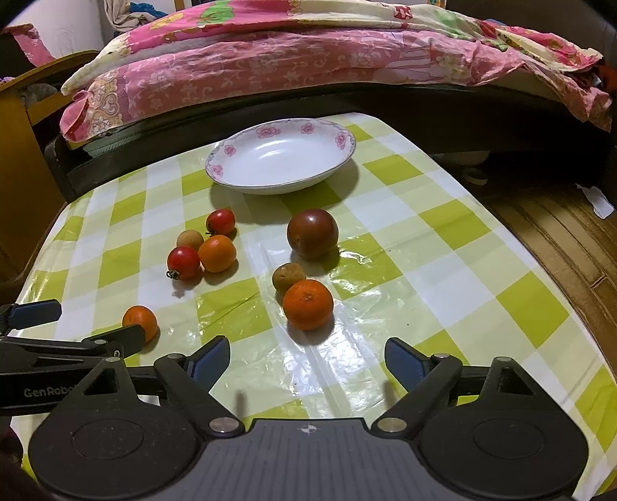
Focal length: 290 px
which nearer point column 108, row 348 vs point column 482, row 281	point column 108, row 348
point column 462, row 119 z distance from camera	48.6 cm
depth to point column 174, row 51	32.6 cm
range to point column 163, row 264	25.5 cm
point column 508, row 372 depth estimate	7.0 cm
range to point column 414, row 374	9.8 cm
real distance point column 482, row 281 to point column 462, row 119	47.2 cm
